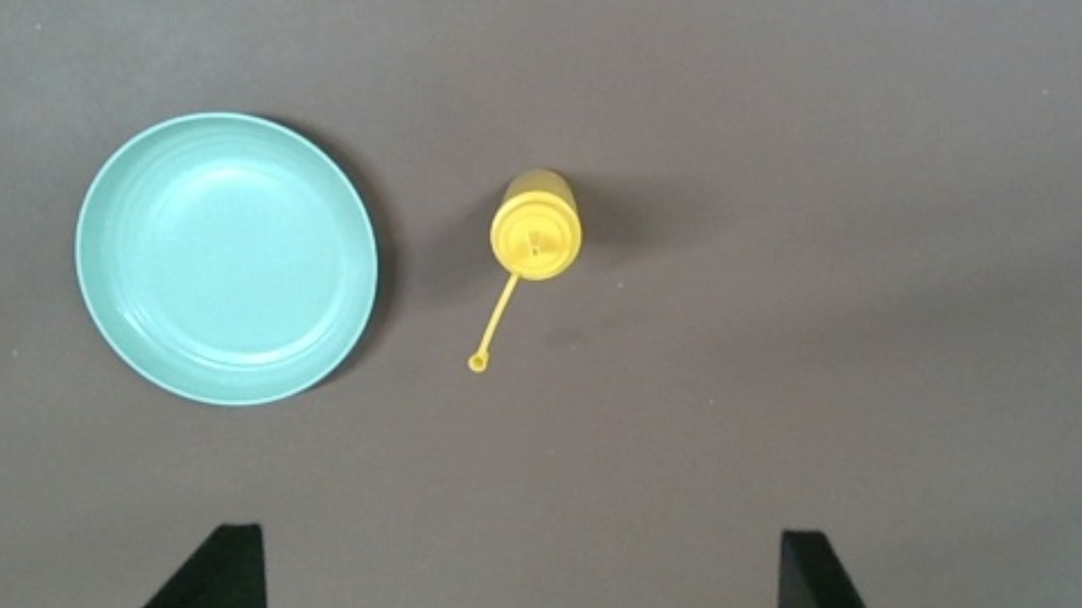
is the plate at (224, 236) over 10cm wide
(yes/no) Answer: Yes.
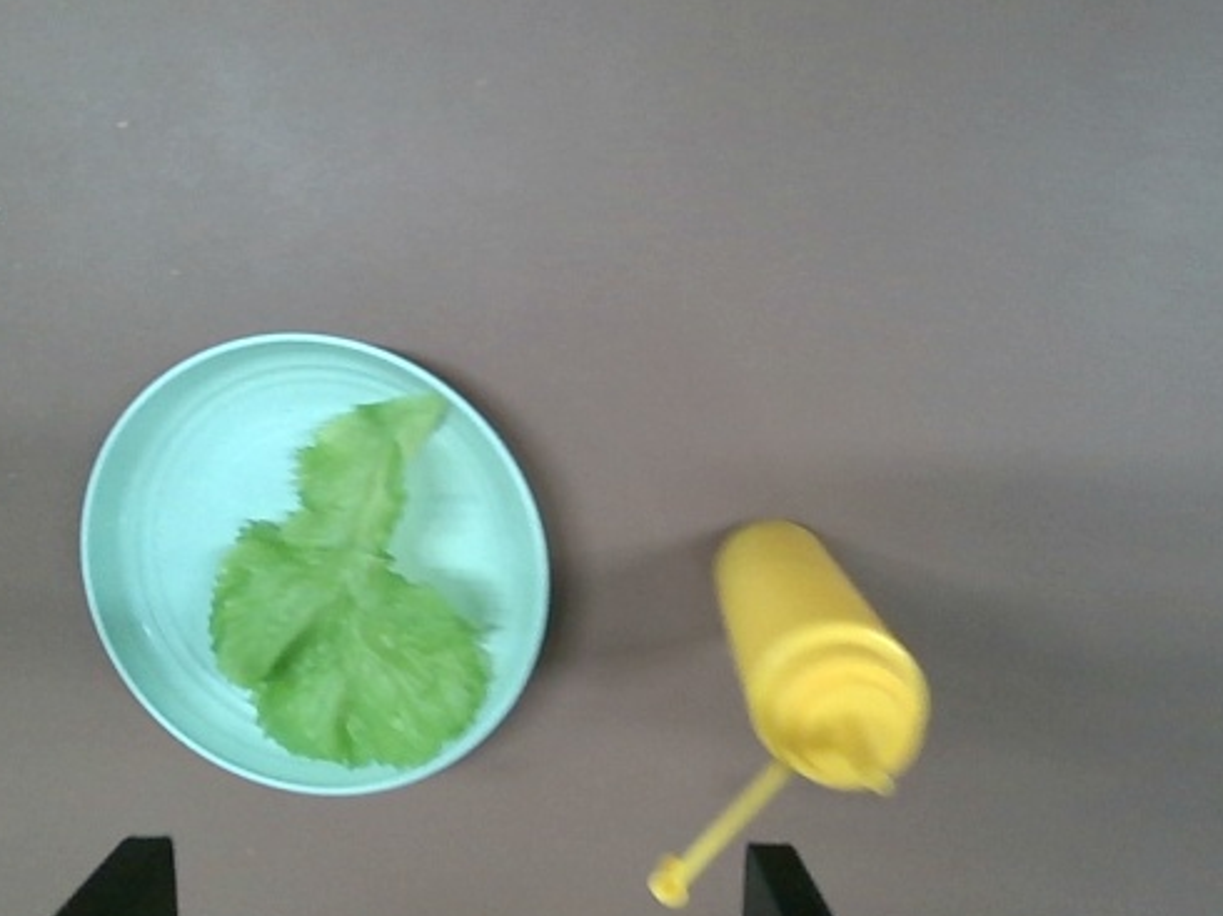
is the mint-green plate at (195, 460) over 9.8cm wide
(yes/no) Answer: Yes.
